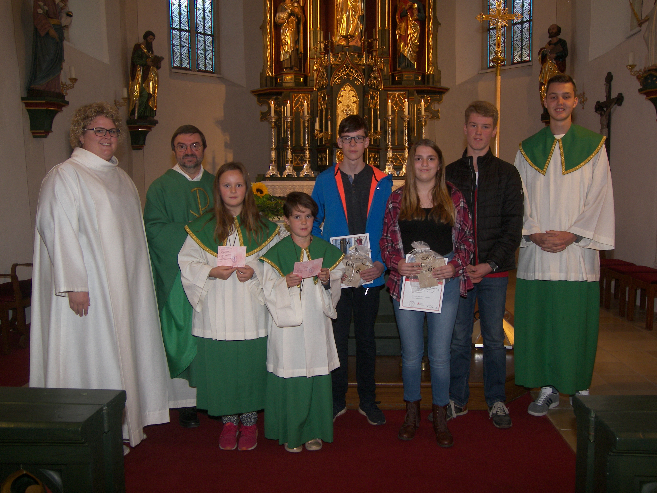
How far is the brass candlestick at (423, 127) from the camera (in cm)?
777.7
